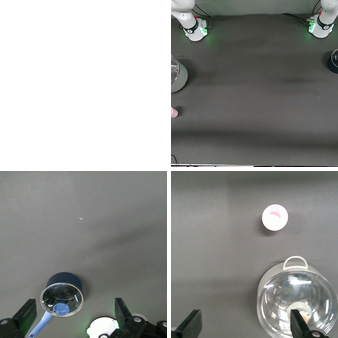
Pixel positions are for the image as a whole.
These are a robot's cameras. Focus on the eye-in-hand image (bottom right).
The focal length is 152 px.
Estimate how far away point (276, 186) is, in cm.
52.0
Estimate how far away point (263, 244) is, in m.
0.555
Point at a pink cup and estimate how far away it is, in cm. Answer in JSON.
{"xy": [274, 217], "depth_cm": 52.4}
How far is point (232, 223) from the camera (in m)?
0.549
